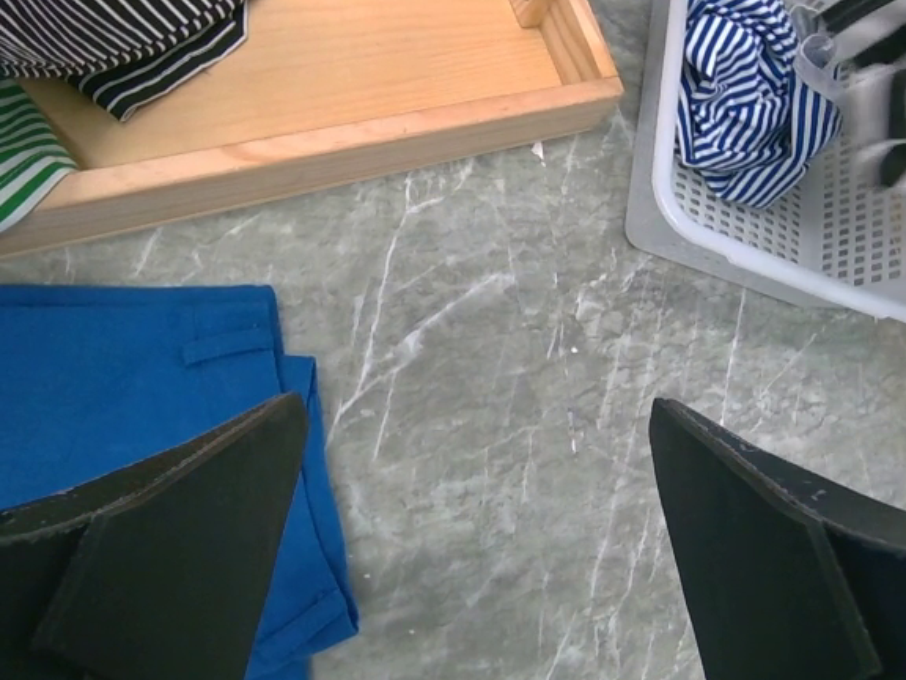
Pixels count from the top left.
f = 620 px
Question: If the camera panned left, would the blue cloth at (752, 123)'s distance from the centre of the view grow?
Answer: yes

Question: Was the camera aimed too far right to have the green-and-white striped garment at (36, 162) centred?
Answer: yes

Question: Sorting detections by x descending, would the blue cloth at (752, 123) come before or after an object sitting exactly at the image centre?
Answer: before

